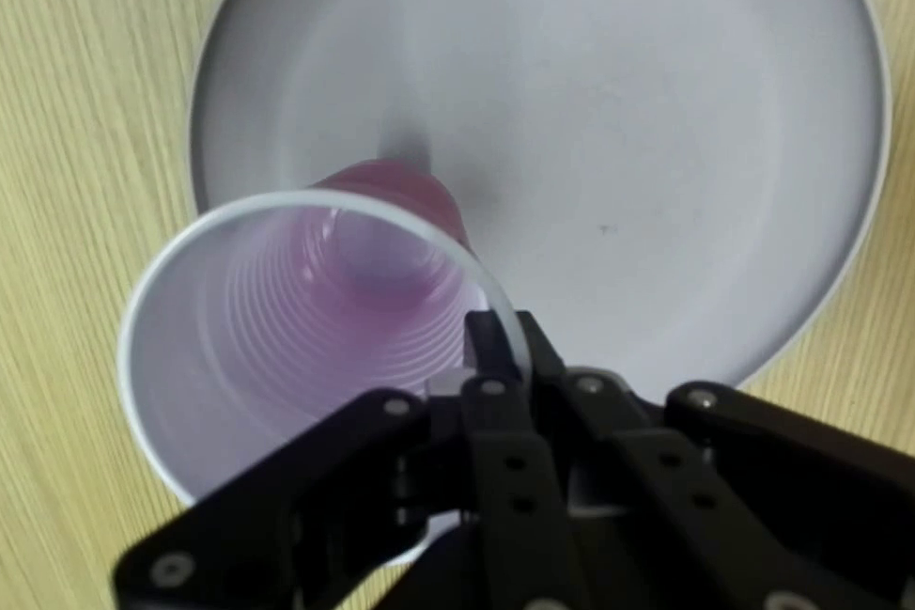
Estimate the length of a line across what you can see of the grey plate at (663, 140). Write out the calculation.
Real size ≈ 26.9 cm
Opposite edges: (193, 175), (881, 175)
Size in pixels = 881 - 193 = 688 px
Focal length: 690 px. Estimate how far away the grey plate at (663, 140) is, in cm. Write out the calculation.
Depth = focal length · real size / size in pixels = 690 · 26.9 / 688 = 27.0 cm
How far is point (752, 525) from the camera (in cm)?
8.5
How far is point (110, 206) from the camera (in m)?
0.32
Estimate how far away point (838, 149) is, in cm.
25.7
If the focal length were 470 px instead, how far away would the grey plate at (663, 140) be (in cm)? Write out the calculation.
Depth = focal length · real size / size in pixels = 470 · 26.9 / 688 = 18.4 cm
